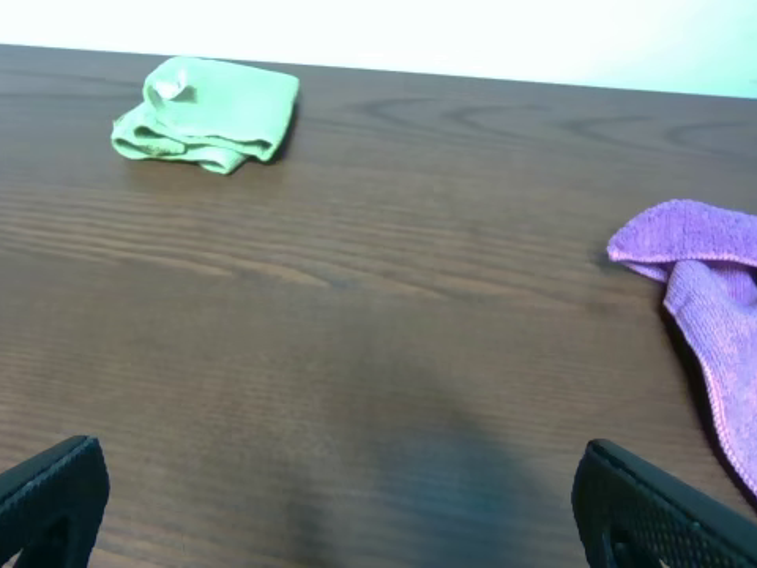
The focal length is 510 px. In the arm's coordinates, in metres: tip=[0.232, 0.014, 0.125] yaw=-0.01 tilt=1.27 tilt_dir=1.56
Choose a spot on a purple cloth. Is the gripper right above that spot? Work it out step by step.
Purple cloth: at (748, 275)
Going straight down, the gripper lands: below the image
Offset right in the image ≈ 0.269 m
Offset up in the image ≈ 0.198 m
Image right, in the arm's axes = (cos(yaw), sin(yaw)) = (cos(-0.01), sin(-0.01)) = (1.000, -0.010)
Image up, in the arm's axes = (-sin(yaw), cos(yaw)) = (0.010, 1.000)
Move = offset right × image right + offset up × image up = 0.269 × (1.000, -0.010) + 0.198 × (0.010, 1.000) = (0.271, 0.195) m
Goal = tip + move = (0.232, 0.014) + (0.271, 0.195) = (0.503, 0.209) m
Length of the move = √(0.271² + 0.195²) = 0.334 m
Lined up (within 0.02 m)? 0.334 ≥ 0.02, so no
